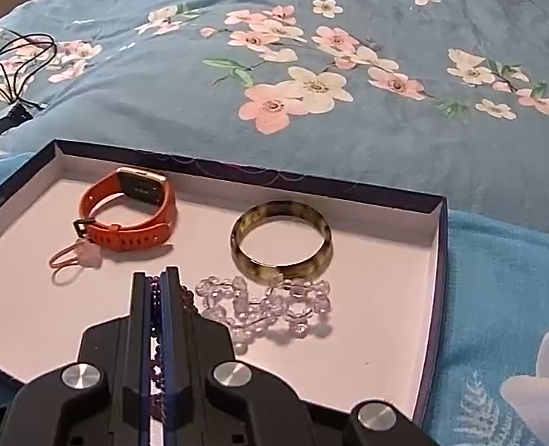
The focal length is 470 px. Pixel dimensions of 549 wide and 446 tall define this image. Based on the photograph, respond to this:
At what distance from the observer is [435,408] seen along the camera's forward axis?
0.678ft

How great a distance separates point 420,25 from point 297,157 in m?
0.55

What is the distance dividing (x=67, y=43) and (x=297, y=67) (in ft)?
2.03

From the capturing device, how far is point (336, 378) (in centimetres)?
22.3

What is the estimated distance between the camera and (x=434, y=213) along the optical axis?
0.28 meters

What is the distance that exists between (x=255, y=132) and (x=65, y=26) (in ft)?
2.60

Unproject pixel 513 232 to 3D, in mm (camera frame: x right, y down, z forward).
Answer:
(159, 10, 278)

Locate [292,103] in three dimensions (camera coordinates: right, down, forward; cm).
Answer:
(2.4, -13.8, 53.4)

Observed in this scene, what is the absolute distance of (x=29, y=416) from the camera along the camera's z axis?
0.06m

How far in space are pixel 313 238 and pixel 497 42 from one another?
0.73 metres

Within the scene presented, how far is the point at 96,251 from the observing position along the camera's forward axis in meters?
0.28

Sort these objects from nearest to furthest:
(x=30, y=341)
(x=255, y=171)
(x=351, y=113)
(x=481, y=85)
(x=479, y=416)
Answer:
(x=479, y=416) → (x=30, y=341) → (x=255, y=171) → (x=351, y=113) → (x=481, y=85)

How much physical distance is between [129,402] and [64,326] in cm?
19.3

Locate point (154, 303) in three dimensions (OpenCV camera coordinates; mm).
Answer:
(-30, 21, 113)

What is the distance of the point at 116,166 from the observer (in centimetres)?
33.7

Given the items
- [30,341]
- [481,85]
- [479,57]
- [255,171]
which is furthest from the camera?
[479,57]

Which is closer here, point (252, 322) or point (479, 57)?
point (252, 322)

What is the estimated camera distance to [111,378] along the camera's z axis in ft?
0.27

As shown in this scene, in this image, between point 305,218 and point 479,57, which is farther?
point 479,57

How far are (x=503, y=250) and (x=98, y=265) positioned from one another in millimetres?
258

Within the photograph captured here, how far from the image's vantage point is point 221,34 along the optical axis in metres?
0.66

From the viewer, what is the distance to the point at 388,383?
219 millimetres

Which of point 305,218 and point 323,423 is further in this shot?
point 305,218
